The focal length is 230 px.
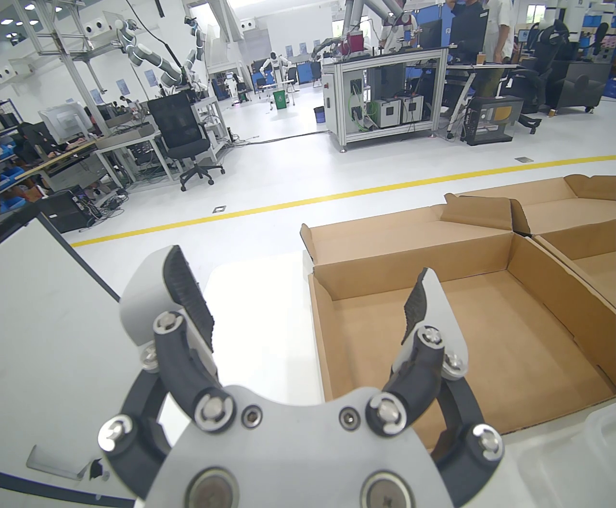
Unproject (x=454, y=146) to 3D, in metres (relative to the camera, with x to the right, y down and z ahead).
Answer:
(1.703, -1.230, 2.467)

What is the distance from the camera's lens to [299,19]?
472.6 centimetres

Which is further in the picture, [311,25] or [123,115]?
[311,25]

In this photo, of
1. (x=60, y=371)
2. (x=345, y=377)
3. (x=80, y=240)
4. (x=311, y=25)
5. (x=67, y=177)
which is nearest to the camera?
(x=345, y=377)

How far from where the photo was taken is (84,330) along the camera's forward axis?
0.432 metres

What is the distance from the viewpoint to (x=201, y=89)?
3325 mm

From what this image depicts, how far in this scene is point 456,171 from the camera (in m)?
2.059

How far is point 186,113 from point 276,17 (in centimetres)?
428.1

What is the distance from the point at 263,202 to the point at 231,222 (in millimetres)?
380

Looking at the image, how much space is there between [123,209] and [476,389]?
3510 millimetres

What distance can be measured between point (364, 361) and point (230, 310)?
238mm

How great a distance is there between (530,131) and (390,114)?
5.439ft

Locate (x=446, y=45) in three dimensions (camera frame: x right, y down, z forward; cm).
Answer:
(171.9, -247.8, 248.4)

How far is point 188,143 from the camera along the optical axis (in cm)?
274.1

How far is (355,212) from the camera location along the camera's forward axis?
1.821 metres

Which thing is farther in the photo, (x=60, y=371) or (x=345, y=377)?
(x=60, y=371)

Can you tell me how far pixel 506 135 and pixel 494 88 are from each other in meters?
0.520

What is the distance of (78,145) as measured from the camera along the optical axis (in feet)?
9.684

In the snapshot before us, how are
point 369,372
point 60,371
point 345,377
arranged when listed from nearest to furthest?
1. point 345,377
2. point 369,372
3. point 60,371

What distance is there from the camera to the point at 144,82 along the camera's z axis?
3.408 metres

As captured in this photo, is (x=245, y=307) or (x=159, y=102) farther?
(x=159, y=102)

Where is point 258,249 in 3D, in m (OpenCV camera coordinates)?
(-0.300, -0.055, 1.676)

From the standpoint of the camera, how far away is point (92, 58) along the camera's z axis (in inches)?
124.11
